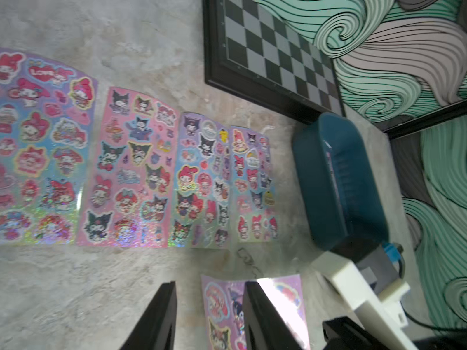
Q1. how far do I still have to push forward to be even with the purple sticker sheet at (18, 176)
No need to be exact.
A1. 9 cm

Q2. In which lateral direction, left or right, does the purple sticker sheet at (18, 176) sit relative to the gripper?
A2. left

